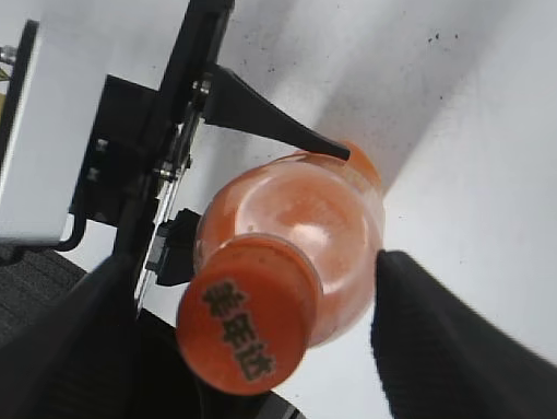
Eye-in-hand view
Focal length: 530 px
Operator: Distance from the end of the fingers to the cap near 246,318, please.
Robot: It's 8 mm.
